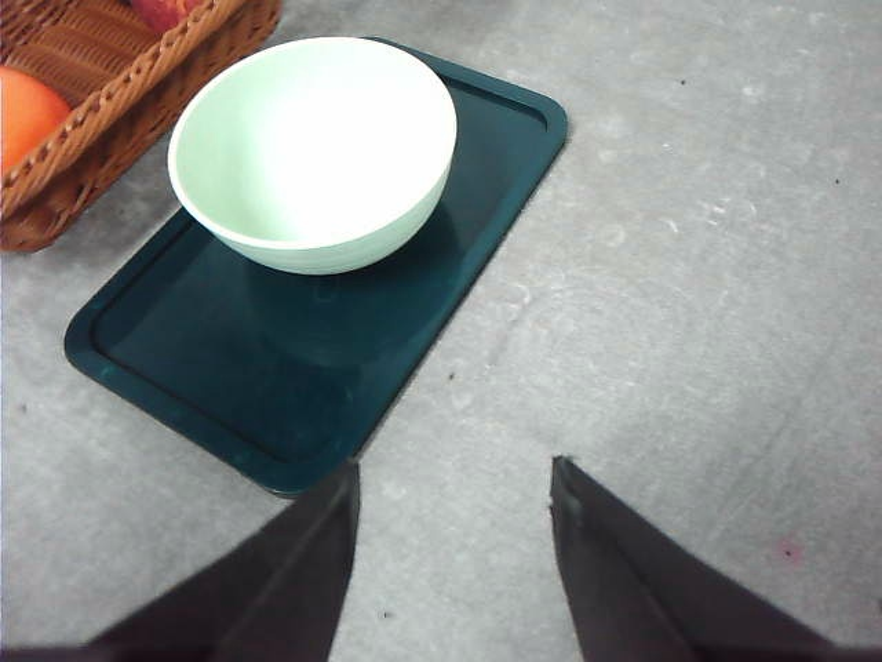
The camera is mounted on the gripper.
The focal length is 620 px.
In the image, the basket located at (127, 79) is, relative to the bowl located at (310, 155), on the left.
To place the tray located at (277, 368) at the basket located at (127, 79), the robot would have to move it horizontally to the left in the image.
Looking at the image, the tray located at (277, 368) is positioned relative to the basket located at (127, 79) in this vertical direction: down.
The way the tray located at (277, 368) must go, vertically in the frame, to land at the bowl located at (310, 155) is up.
